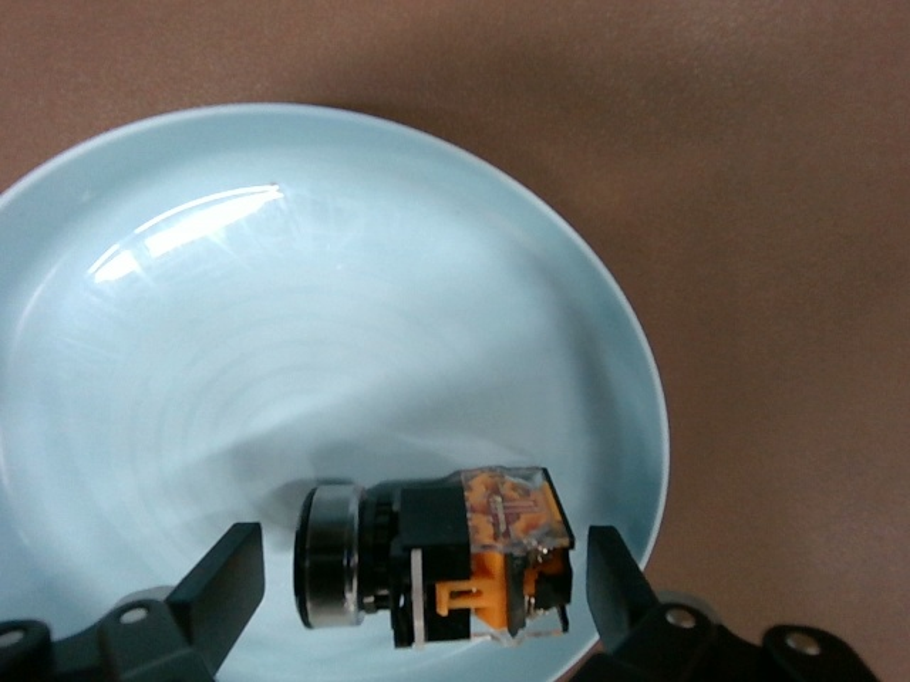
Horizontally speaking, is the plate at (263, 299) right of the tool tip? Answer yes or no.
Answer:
no
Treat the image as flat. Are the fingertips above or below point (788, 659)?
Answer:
above
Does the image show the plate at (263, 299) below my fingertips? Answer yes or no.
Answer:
no
